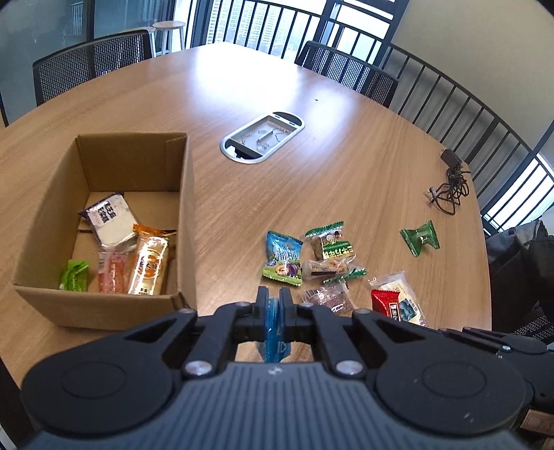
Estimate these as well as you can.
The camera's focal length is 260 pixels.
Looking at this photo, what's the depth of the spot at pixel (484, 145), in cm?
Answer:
119.9 cm
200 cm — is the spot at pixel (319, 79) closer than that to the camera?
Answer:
yes
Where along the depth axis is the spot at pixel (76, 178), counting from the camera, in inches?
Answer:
9.6 in
